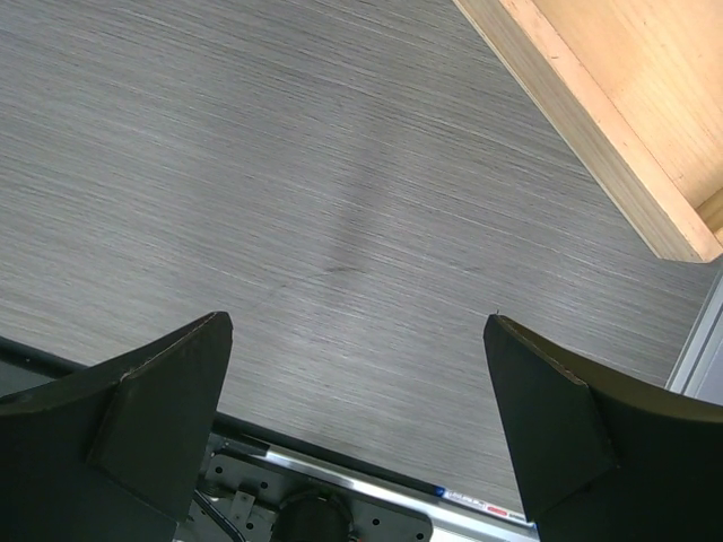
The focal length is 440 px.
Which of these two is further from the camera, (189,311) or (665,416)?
(189,311)

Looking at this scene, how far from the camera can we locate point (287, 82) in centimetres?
33.9

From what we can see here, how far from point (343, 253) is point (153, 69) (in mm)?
205

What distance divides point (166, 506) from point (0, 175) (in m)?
0.368

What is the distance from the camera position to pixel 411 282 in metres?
0.358

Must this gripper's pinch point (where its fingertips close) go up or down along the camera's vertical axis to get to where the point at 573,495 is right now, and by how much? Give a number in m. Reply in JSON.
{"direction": "down", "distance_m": 0.027}

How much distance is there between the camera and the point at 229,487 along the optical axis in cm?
37.5

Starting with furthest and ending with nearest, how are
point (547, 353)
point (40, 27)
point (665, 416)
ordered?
point (40, 27), point (547, 353), point (665, 416)

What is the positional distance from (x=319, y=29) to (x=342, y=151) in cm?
9.3

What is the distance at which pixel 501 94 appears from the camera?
34.0 centimetres

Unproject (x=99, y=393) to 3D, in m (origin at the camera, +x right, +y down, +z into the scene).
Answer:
(-0.047, 0.022, 0.078)

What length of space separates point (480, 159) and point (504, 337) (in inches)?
9.65

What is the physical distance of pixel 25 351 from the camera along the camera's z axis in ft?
1.203

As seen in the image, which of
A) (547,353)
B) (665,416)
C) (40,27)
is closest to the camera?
(665,416)

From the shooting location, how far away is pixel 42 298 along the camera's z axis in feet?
1.182

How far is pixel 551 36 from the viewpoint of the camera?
285mm

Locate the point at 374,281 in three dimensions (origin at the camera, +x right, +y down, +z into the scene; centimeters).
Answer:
(0.9, 0.9, 35.8)

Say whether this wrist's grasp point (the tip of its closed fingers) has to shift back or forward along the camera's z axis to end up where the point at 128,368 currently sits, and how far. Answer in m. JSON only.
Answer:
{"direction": "back", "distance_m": 0.056}

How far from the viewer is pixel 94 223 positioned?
35.2cm

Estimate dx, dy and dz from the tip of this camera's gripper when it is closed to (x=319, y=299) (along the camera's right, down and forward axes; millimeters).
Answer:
(-33, 6, 210)

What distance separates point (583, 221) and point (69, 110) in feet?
1.361

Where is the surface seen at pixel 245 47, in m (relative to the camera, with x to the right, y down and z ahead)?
(-0.090, -0.170, 0.336)

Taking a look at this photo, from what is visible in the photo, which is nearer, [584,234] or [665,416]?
[665,416]

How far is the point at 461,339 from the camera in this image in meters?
0.363

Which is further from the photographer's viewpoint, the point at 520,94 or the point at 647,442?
the point at 520,94

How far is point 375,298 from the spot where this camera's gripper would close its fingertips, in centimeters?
21.1

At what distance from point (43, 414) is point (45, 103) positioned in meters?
0.375
